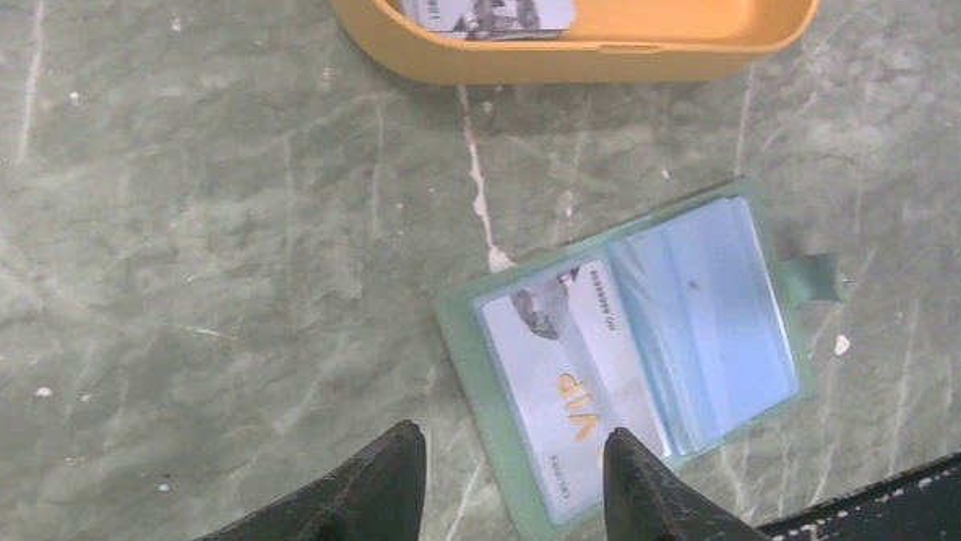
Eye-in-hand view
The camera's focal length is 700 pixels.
**With col = 1 - int(2 * x / width), which index would the card holder at [632, 333] get, column 1 or column 0?
(A) column 0
(B) column 1**
(A)

**If the hand sits mid-frame, which side of it, left or right, has less room to spare because of the card holder at [632, 333]?
(A) right
(B) left**
(A)

**For the shortest reach from an image edge to the orange tray at [679, 18], should the arm enter from the left or right edge?
(A) left
(B) right**
(B)

